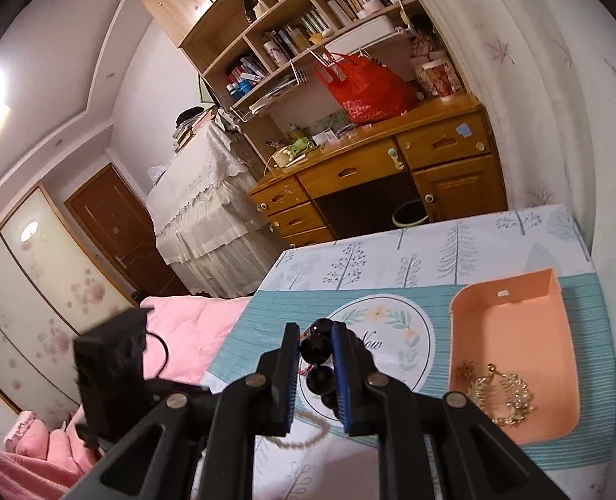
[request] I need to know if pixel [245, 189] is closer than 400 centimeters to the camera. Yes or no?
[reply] yes
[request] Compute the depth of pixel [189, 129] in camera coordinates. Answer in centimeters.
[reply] 147.3 centimeters
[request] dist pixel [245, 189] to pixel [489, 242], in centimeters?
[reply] 137.8 centimeters
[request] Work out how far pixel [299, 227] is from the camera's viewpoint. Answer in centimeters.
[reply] 138.2 centimeters
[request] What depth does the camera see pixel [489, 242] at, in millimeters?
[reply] 323 millimeters
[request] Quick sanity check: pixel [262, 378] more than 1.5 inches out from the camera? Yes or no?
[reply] yes
